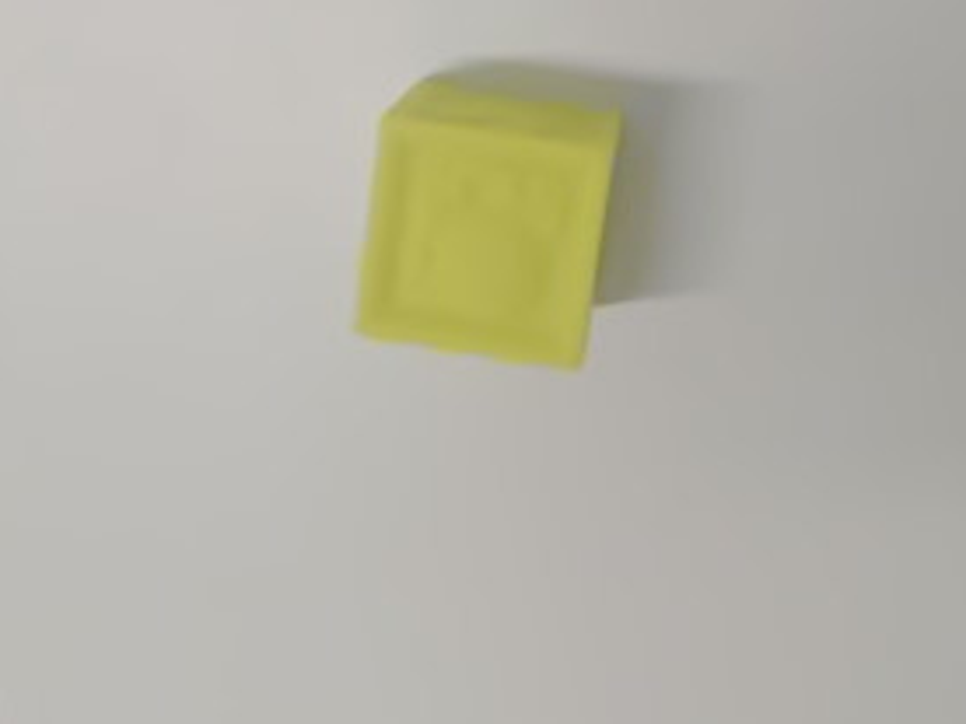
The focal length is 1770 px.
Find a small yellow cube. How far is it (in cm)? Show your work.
Location: (488, 229)
Edges: (465, 353), (507, 97)
Size in pixels = √((507 - 465)² + (353 - 97)²) = 259 px
Physical size ≈ 6.3 cm
Depth = focal length · physical size / size in pixels = 1770 · 6.3 / 259 = 43.1 cm
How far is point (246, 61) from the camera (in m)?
0.453
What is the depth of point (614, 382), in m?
0.469
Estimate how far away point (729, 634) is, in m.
0.482
